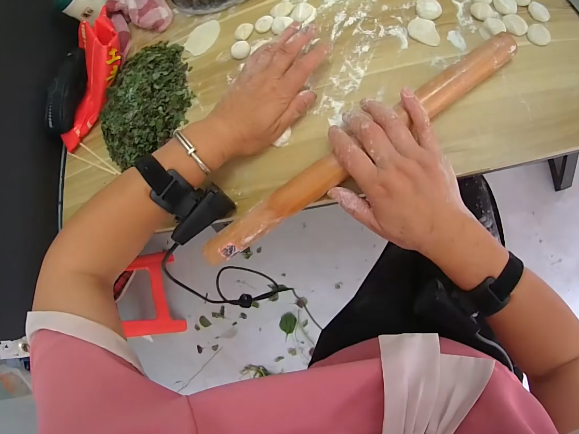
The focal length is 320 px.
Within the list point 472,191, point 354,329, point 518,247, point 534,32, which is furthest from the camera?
point 518,247

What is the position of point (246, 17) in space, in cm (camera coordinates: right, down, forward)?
(-6.4, -27.9, 38.6)

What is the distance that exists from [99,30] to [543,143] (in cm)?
63.5

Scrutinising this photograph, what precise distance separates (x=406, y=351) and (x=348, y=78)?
11.09 inches

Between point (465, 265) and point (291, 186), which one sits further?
point (291, 186)

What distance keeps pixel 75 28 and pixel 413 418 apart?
0.774 metres

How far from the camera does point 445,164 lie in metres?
0.258

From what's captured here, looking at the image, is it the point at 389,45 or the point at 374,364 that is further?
the point at 389,45

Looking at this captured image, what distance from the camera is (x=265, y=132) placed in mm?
319

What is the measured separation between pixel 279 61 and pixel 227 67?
108 millimetres

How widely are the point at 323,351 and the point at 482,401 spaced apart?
0.334 meters

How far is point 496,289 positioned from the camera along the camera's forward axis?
0.790ft

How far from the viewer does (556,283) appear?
77.9 centimetres

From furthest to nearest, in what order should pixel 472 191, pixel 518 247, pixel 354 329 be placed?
pixel 518 247
pixel 354 329
pixel 472 191

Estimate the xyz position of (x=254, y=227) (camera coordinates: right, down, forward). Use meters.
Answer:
(-0.035, 0.011, 0.316)

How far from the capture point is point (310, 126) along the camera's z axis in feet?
1.089

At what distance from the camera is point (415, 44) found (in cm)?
29.5

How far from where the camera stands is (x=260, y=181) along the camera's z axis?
35.1 cm

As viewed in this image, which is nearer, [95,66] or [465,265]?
[465,265]

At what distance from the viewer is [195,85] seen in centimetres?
40.2

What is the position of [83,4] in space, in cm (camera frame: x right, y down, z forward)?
(-43.1, -41.3, 44.0)

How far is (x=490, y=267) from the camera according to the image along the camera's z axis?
242mm

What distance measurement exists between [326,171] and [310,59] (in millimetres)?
119
